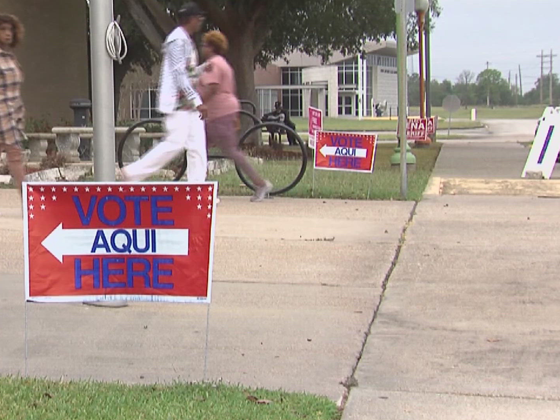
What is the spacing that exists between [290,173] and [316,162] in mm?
1822

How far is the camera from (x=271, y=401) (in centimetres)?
363

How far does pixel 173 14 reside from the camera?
884 inches

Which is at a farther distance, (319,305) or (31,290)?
(319,305)

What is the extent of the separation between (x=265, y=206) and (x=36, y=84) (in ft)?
48.9

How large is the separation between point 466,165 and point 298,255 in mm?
10272

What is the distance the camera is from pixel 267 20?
64.4ft

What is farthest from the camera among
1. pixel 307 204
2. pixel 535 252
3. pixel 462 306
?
pixel 307 204

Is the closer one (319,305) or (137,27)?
(319,305)

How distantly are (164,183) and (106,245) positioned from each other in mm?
418

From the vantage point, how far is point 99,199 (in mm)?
3927

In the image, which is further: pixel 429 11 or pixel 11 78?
pixel 429 11

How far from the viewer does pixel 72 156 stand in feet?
42.0

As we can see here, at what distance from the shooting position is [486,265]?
6.35 m

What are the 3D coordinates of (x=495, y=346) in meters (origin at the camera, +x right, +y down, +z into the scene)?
(1.21, 0.77, 4.53)

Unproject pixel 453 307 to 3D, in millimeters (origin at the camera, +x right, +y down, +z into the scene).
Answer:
(1134, 634, 5271)

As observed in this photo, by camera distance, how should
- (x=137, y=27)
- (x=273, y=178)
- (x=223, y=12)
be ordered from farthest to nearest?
(x=137, y=27)
(x=223, y=12)
(x=273, y=178)

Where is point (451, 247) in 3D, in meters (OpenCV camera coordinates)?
(1.49, 0.32, 7.00)

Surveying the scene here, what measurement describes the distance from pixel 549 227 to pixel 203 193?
500 centimetres

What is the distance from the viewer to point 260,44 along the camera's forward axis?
19.9 m

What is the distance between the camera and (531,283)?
5.81 m

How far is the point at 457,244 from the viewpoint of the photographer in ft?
23.4

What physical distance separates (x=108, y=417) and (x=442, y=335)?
215 cm
